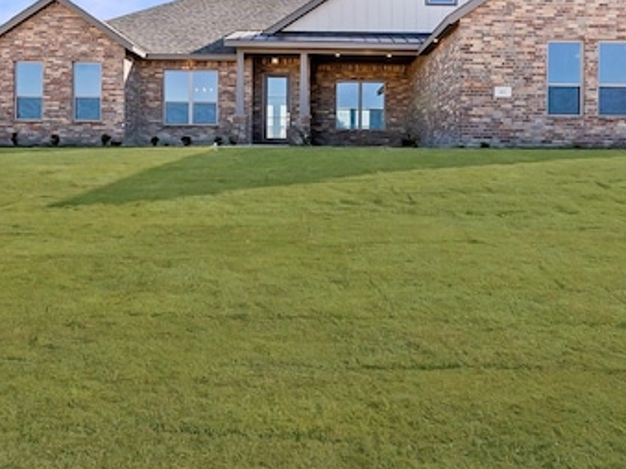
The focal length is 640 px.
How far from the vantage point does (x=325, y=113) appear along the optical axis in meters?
22.8

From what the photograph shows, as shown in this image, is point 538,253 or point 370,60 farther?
point 370,60

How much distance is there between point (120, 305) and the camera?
598 centimetres

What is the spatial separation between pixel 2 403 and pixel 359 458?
239 centimetres

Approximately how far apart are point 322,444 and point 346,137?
769 inches

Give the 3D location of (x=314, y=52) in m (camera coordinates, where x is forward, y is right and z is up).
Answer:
(20.46, 0.06, 5.93)

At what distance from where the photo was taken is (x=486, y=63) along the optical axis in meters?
16.9

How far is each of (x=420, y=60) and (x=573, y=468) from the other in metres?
19.1

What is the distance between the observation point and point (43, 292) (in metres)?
6.29

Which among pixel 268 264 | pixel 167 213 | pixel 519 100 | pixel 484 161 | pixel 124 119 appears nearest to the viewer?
pixel 268 264

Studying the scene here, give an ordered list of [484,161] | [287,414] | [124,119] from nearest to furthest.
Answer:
[287,414]
[484,161]
[124,119]

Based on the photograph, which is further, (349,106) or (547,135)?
(349,106)

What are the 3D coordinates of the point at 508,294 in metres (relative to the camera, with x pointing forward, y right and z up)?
(6.17, 1.86, -0.56)

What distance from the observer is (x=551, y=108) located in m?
17.1

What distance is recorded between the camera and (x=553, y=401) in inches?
173

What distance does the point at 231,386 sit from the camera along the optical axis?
458 cm

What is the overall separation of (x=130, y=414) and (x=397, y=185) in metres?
7.23

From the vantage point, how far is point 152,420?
13.7 feet

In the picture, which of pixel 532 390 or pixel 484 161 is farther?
pixel 484 161

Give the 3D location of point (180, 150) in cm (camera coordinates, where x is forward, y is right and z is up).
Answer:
(1637, -340, 218)

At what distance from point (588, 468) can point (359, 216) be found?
5396 millimetres

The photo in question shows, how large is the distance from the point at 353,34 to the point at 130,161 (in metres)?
10.8

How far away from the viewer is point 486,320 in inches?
222
